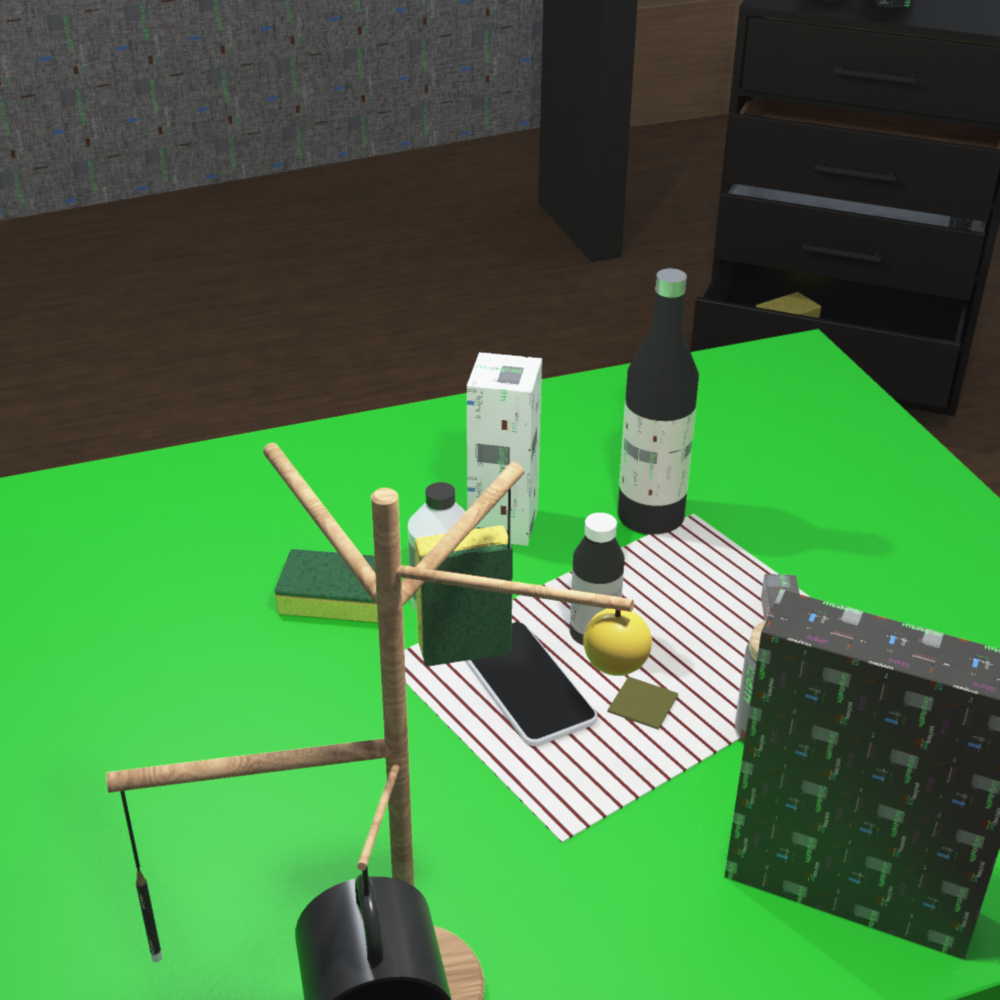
The camera depth at the bottle located at 595,569 is 141 cm.
Of the point at 542,668 and the sponge located at 465,610, the one sitting further away is the point at 542,668.
The z-distance from the camera to the box located at 505,437 is 152 cm.
The vector from the point at 266,394 to the bottle located at 595,569 has a length of 177 cm.
Going straight from the sponge located at 465,610 to the box located at 505,437 covers 53 cm.
Weighing the point at 48,255 against the point at 996,635 for camera distance, the nearer is the point at 996,635.
Looking at the point at 666,448 and the point at 266,394, the one further back is the point at 266,394.
